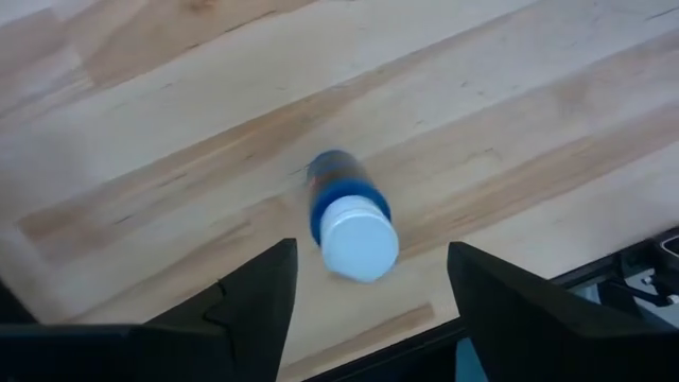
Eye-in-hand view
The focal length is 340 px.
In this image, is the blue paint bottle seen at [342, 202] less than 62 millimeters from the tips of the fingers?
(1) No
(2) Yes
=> 2
